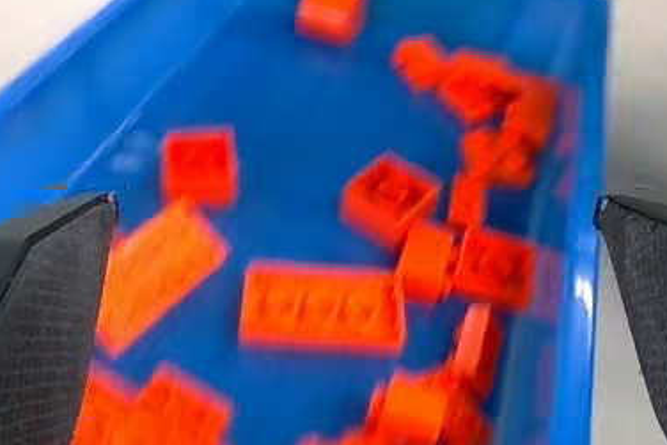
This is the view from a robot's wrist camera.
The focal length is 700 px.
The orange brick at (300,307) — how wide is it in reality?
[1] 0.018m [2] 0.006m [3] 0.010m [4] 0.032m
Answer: 4
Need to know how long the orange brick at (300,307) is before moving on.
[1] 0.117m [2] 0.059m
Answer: 2
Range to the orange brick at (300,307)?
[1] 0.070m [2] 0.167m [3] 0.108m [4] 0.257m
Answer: 4
